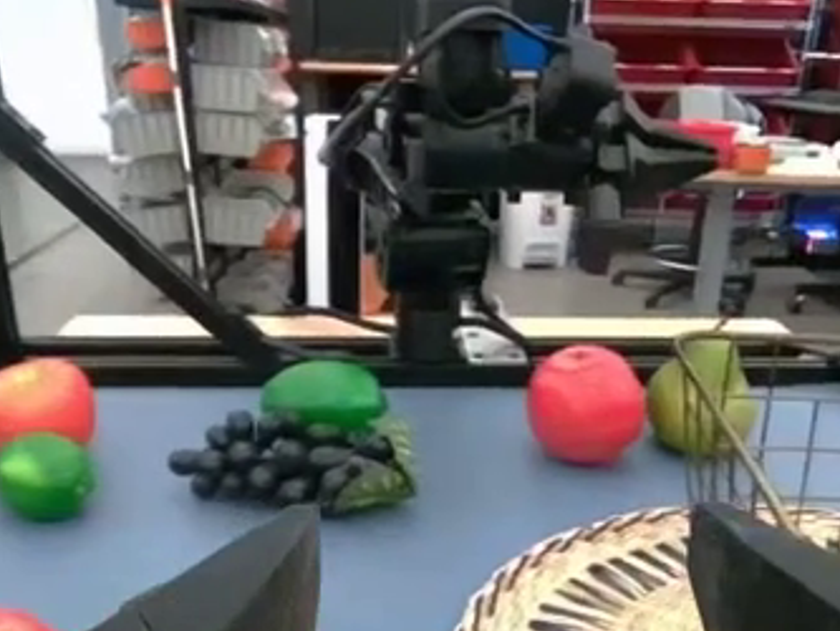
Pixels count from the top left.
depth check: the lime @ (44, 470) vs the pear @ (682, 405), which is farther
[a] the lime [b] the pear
b
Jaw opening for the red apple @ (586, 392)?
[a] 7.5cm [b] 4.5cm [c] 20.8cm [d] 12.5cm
a
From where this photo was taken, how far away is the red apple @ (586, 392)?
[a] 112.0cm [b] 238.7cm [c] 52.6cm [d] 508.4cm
c
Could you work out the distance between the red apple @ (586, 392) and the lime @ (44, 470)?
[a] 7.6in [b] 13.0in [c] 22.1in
b
